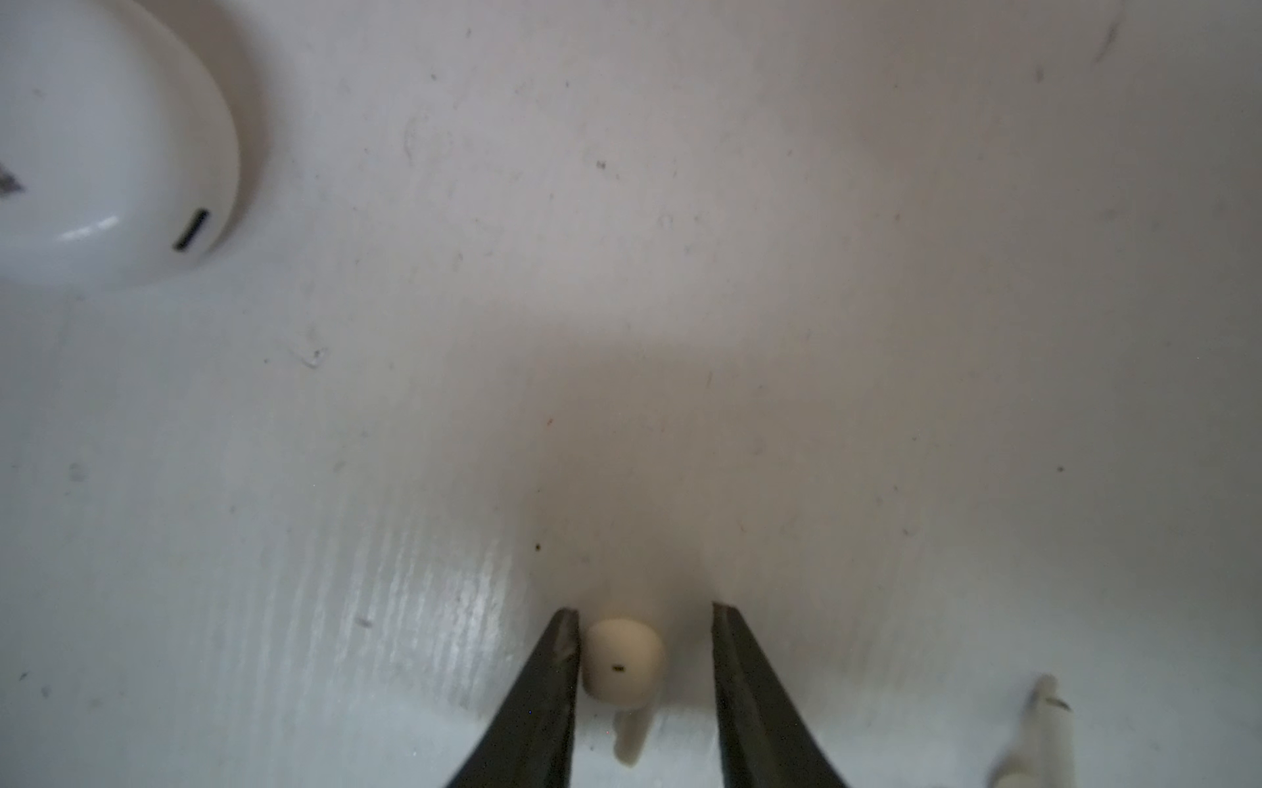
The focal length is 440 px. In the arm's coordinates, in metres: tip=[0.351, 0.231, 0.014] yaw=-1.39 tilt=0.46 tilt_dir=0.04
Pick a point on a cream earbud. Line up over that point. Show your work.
Cream earbud: at (624, 665)
Spot straight below the gripper: (643, 637)
Gap right in the image ~ -0.005 m
Gap up in the image ~ -0.004 m
Image right, in the arm's axes = (cos(yaw), sin(yaw)) = (cos(-1.39), sin(-1.39)) = (0.180, -0.984)
Image up, in the arm's axes = (-sin(yaw), cos(yaw)) = (0.984, 0.180)
Move = gap right * image right + gap up * image up = -0.005 * (0.180, -0.984) + (-0.004) * (0.984, 0.180) = (-0.005, 0.004) m
Target = tip + move = (0.351, 0.231) + (-0.005, 0.004) = (0.346, 0.235) m
Length of the move = sqrt((-0.005)**2 + 0.004**2) = 0.006 m
Lined up before moving (within 0.02 m)? 0.006 < 0.02, so yes
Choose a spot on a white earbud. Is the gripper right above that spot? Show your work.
White earbud: at (1038, 723)
Spot straight below the gripper: (643, 637)
Gap right in the image ~ 0.094 m
Gap up in the image ~ -0.023 m
Image right, in the arm's axes = (cos(yaw), sin(yaw)) = (cos(-1.39), sin(-1.39)) = (0.180, -0.984)
Image up, in the arm's axes = (-sin(yaw), cos(yaw)) = (0.984, 0.180)
Move = gap right * image right + gap up * image up = 0.094 * (0.180, -0.984) + (-0.023) * (0.984, 0.180) = (-0.006, -0.097) m
Target = tip + move = (0.351, 0.231) + (-0.006, -0.097) = (0.345, 0.134) m
Length of the move = sqrt((-0.006)**2 + (-0.097)**2) = 0.097 m
Lined up (within 0.02 m)? 0.097 >= 0.02, so no
